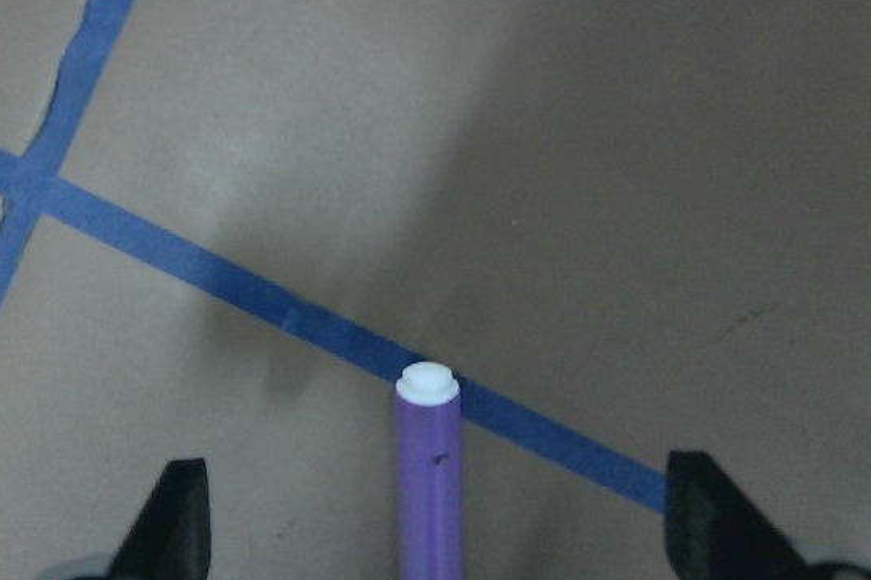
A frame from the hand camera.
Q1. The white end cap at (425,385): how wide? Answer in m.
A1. Roughly 0.015 m.

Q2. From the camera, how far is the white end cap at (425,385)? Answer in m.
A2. Roughly 0.182 m.

